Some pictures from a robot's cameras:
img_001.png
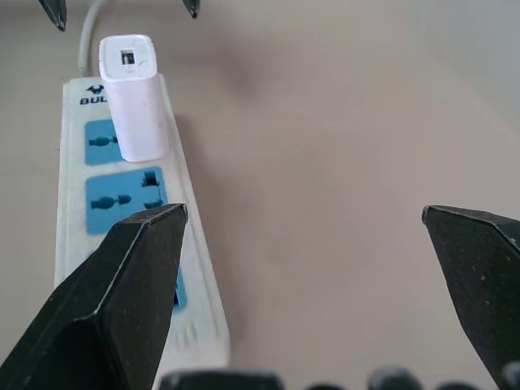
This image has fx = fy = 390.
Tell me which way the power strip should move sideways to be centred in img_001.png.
right
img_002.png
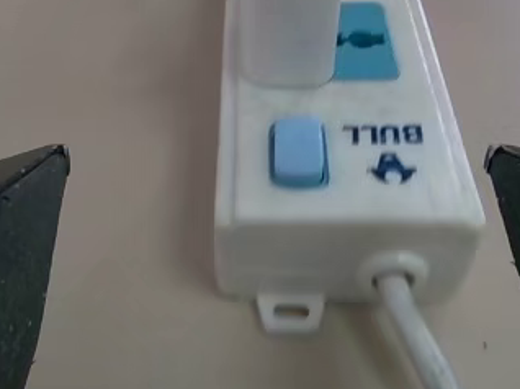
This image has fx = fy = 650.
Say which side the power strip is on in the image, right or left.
right
